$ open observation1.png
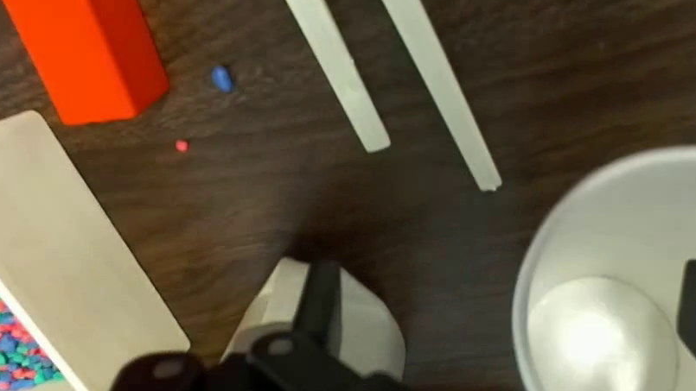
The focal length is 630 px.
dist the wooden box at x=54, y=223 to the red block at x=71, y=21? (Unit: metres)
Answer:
Approximately 0.09 m.
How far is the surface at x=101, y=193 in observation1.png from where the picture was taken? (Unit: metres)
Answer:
Approximately 0.29 m.
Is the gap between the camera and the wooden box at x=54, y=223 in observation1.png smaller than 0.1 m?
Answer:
No.
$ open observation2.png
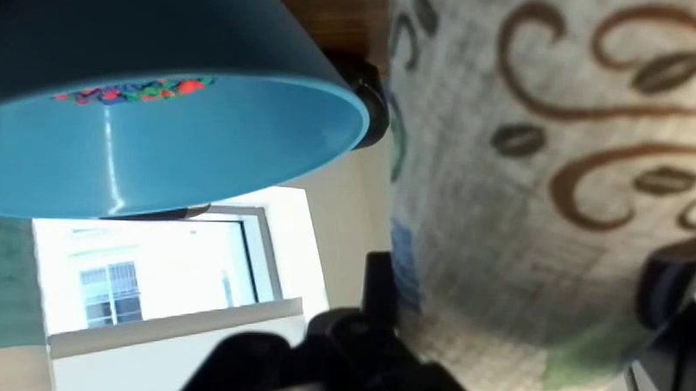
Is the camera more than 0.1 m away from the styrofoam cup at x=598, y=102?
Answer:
No.
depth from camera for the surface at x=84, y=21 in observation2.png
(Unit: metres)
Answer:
Approximately 0.21 m.
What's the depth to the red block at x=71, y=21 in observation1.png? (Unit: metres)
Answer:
Approximately 0.21 m.
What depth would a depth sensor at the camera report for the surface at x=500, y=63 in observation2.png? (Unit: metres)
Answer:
Approximately 0.08 m.
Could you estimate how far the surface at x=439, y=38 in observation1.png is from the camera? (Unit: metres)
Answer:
Approximately 0.22 m.
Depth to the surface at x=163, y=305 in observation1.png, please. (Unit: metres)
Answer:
Approximately 0.31 m.
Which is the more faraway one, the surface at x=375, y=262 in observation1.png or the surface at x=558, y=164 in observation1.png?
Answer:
The surface at x=375, y=262 in observation1.png.
